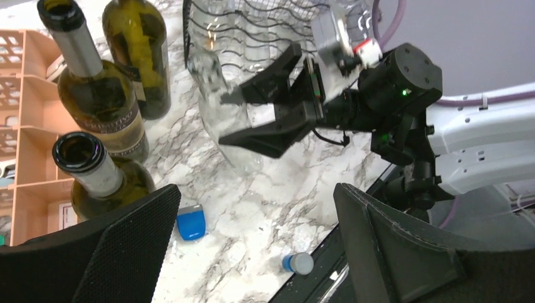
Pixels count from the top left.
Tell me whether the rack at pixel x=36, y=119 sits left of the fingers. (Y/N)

Y

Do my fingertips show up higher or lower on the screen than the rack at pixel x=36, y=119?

In the frame, the fingertips appear lower than the rack at pixel x=36, y=119.

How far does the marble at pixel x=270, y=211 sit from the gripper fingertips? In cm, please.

Roughly 35.8 cm.

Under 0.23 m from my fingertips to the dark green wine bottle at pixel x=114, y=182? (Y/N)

Y

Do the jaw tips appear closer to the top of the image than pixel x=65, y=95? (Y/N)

N.

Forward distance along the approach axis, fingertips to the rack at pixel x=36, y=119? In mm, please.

Close to 215 mm.

